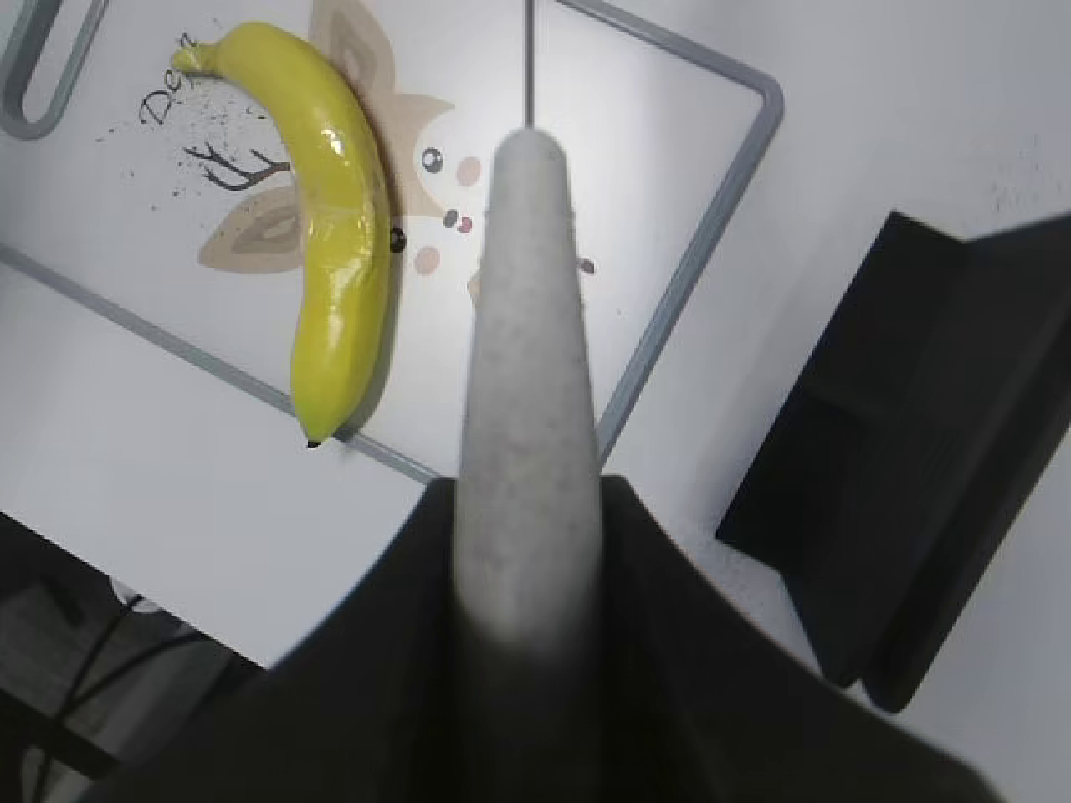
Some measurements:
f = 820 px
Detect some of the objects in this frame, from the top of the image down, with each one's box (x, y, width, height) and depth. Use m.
1. white cutting board: [0, 0, 760, 473], 0.390 m
2. yellow banana: [172, 23, 218, 424], 0.341 m
3. black plastic stand: [718, 214, 353, 497], 0.274 m

